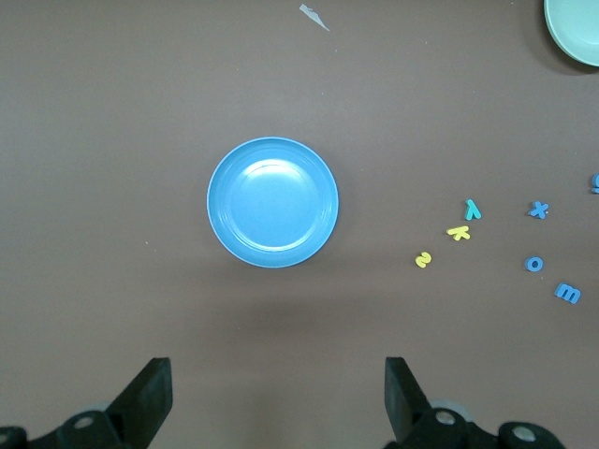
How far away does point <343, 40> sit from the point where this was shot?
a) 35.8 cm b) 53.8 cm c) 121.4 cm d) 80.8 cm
b
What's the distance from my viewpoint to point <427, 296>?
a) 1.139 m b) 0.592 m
b
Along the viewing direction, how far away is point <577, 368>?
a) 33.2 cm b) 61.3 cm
b
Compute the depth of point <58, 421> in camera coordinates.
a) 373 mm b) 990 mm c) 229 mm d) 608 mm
d
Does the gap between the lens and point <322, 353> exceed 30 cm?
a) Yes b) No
a
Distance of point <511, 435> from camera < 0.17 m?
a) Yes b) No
a
